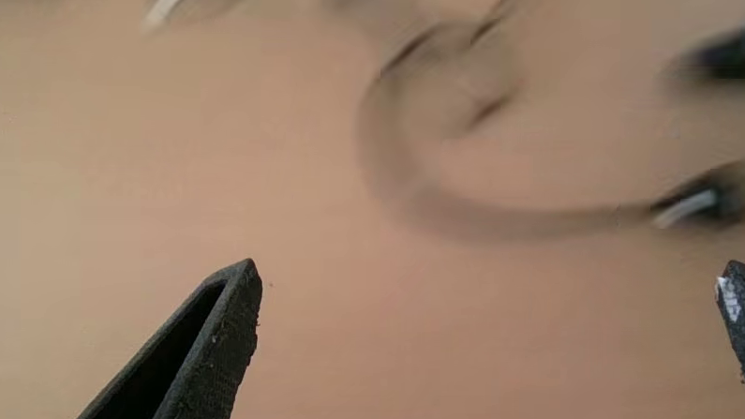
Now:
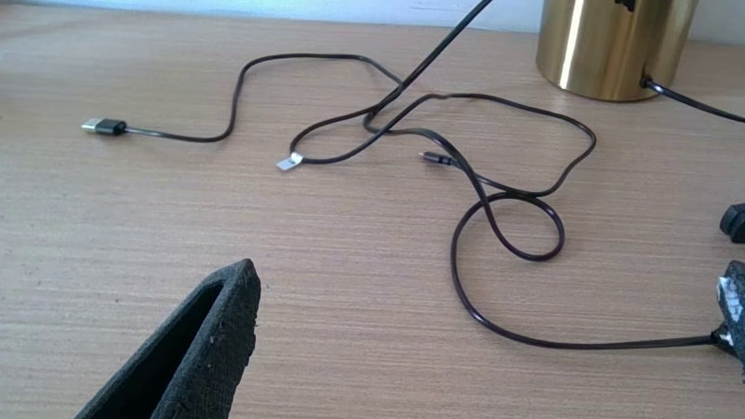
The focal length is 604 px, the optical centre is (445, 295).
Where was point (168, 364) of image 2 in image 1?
on the gripper
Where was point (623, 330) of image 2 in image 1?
[574, 194]
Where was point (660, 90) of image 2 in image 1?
out of view
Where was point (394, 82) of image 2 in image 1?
out of view
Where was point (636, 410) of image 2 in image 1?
[587, 286]
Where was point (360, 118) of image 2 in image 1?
out of view
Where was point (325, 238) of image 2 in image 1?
[223, 97]
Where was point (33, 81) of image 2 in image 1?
out of view
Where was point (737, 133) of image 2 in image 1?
out of view
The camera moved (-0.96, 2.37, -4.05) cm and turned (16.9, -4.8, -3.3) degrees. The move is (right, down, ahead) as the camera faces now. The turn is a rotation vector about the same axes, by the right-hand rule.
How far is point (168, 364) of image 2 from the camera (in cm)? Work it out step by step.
Match in image 1: it moves with the camera, so can't triangulate
Depth ≈ 8.6 cm
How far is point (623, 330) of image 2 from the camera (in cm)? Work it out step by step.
Match in image 1: (574, 194)
Lens distortion: small
With the camera's turn undone = (574, 194) rotated by (-16.9, 4.8, 3.3) degrees = (628, 383)
Parallax in y = 383 - 330 = 53 px
Pixels from centre = 383 - 295 = 88 px
Depth = (focal length · move down - pixels from centre · move ahead) / parallax = (604 · 2.37 - 88 · (-4.05)) / 53 = (1431.48 - (-356.4)) / 53 = 1787.88 / 53 = 33.7 cm
